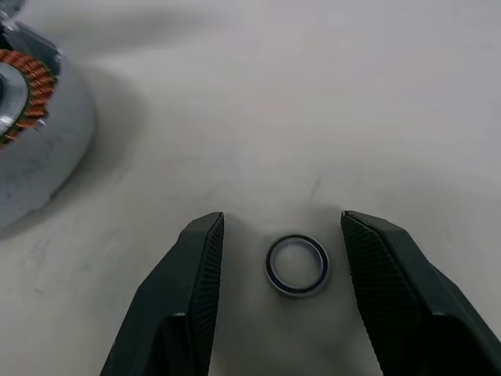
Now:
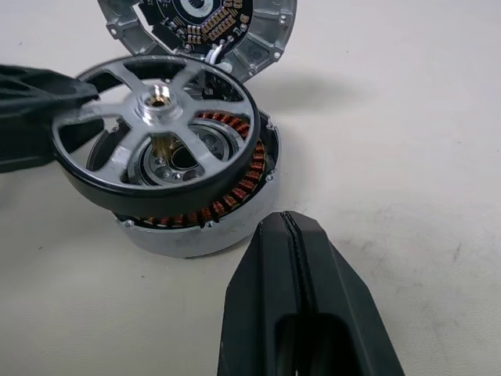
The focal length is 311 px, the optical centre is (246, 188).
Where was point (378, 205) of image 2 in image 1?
[221, 145]
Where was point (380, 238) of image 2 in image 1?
[219, 185]
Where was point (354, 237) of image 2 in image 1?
[187, 189]
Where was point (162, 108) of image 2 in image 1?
out of view
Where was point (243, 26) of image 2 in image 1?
out of view
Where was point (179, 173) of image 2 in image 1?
out of view
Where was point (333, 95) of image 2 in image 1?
[180, 24]
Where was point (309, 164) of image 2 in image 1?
[139, 107]
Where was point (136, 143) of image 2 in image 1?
out of view
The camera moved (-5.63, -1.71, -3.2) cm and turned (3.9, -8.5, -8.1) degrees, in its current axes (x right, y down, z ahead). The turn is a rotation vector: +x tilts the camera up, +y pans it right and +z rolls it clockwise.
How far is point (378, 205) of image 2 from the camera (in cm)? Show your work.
Same point in image 1: (221, 145)
Lens distortion: small
With the camera's turn undone = (221, 145) rotated by (-3.9, 8.5, 8.1) degrees = (272, 167)
Disparity in x = 272 - 378 = -106 px
Pixels from centre = 272 - 246 = 26 px
Depth = (focal length × move right - pixels from centre × move ahead) / disparity = (311 × (-5.63) - 26 × (-3.2)) / (-106) = (-1750.93 - (-83.2)) / (-106) = -1667.73 / (-106) = 15.7 cm
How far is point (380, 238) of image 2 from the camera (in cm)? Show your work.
Same point in image 1: (219, 185)
Lens distortion: small
With the camera's turn undone = (219, 185) rotated by (-3.9, 8.5, 8.1) degrees = (264, 206)
Disparity in x = 264 - 380 = -116 px
Pixels from centre = 264 - 246 = 18 px
Depth = (focal length × move right - pixels from centre × move ahead) / disparity = (311 × (-5.63) - 18 × (-3.2)) / (-116) = (-1750.93 - (-57.6)) / (-116) = -1693.33 / (-116) = 14.6 cm
